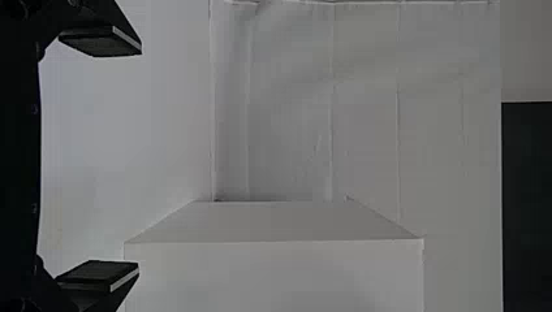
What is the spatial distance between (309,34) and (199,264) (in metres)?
0.830

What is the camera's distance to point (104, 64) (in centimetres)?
35.1

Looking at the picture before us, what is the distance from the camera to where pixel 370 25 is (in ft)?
3.122

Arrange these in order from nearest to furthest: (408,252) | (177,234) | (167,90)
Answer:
(408,252) → (177,234) → (167,90)

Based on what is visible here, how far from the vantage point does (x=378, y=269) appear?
1.236 feet

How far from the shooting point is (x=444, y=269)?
0.961m

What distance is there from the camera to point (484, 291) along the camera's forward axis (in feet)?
3.166

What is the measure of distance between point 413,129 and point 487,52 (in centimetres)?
37.1

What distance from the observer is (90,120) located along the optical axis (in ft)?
1.044

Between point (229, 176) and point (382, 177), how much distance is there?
1.693 feet

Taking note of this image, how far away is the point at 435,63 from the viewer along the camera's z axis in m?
0.955

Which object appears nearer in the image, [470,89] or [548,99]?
[470,89]

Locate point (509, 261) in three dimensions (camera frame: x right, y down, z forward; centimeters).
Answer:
(86.3, 38.3, 102.5)

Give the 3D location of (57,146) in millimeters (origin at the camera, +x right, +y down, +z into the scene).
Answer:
(-210, -11, 269)

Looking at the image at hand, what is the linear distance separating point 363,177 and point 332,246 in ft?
2.038

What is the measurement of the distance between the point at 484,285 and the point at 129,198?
45.60 inches

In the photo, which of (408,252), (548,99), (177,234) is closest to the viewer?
(408,252)

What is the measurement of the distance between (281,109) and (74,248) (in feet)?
2.436

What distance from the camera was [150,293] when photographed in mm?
376

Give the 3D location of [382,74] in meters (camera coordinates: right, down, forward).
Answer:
(0.363, -0.284, 0.952)

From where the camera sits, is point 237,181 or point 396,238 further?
point 237,181

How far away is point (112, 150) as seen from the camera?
0.361 m

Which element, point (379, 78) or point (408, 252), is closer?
point (408, 252)
